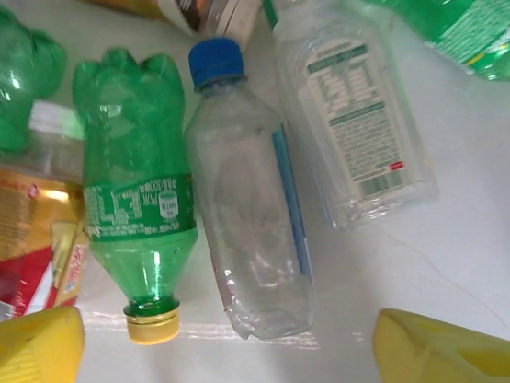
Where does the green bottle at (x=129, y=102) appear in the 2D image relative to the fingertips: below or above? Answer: Above
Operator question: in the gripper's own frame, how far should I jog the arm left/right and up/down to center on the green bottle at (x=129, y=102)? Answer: Left: 5.3 cm; up: 3.1 cm
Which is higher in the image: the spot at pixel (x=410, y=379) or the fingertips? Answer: The fingertips
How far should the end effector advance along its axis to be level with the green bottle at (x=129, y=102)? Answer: 12.3 cm
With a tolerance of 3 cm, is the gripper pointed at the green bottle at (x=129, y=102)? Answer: No
